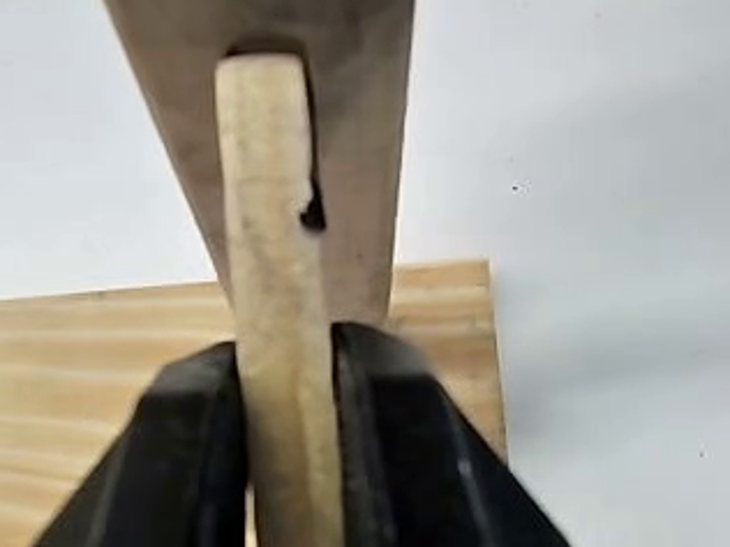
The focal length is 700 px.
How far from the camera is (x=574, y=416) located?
0.212 metres

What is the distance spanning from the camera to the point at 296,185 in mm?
82

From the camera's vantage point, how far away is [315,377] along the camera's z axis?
0.080 meters

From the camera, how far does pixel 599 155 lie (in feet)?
0.750

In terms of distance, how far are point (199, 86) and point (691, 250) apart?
0.183 meters

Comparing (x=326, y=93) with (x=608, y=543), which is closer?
(x=326, y=93)

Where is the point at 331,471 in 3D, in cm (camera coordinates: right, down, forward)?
(-0.4, 2.3, 7.9)

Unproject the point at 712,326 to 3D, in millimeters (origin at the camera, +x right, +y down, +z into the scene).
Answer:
(98, 16, 221)

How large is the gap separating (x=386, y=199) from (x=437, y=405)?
0.050 m

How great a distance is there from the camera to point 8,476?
0.177 metres

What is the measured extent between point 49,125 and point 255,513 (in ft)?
0.634

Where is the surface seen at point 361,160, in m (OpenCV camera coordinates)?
(-0.001, -0.016, 0.102)

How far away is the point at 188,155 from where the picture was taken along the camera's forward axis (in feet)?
0.303

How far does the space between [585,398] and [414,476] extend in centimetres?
16.2

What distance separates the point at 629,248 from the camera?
0.731 feet

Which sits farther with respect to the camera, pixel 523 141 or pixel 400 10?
pixel 523 141

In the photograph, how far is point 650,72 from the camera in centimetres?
23.6

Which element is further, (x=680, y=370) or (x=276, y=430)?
(x=680, y=370)

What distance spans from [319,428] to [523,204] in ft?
0.519

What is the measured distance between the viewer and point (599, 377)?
0.704 feet

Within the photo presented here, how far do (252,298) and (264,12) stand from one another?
31mm
